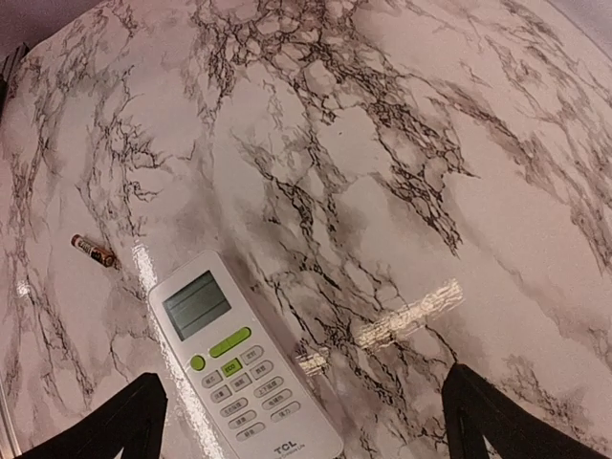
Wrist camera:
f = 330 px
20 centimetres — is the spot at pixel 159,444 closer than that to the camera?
yes

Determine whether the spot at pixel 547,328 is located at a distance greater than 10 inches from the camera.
no

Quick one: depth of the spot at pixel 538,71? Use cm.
22 centimetres

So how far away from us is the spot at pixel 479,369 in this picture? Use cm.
16 centimetres

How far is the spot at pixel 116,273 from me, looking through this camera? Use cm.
21 centimetres

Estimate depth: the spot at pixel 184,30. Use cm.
29 centimetres

